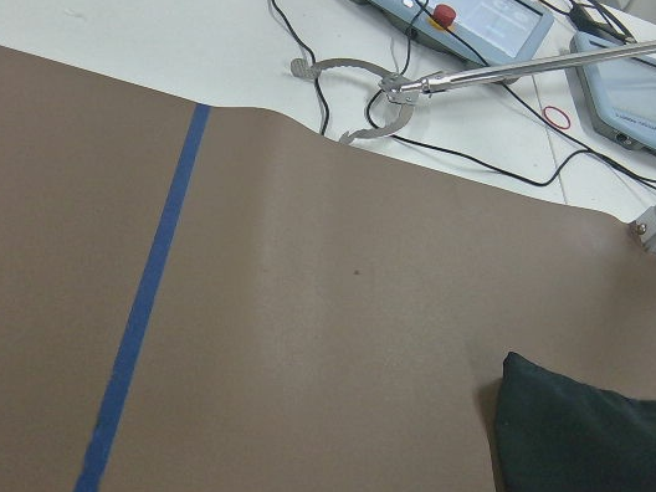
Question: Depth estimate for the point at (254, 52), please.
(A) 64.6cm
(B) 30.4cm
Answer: (A) 64.6cm

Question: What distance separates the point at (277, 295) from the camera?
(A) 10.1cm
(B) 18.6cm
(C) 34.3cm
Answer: (C) 34.3cm

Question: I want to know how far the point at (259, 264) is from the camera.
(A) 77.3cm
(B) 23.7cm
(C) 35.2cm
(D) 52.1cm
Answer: (C) 35.2cm

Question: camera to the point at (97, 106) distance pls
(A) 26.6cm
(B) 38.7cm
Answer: (B) 38.7cm

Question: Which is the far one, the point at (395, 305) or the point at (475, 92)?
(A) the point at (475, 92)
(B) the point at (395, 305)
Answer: (A) the point at (475, 92)

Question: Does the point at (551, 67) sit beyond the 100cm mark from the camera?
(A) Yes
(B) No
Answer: (B) No

